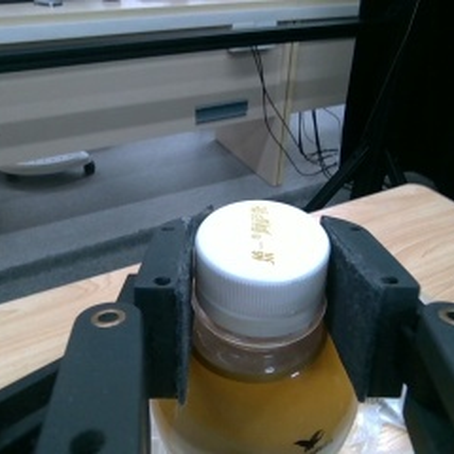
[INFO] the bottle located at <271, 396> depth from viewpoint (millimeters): 90
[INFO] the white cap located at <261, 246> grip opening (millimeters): 28
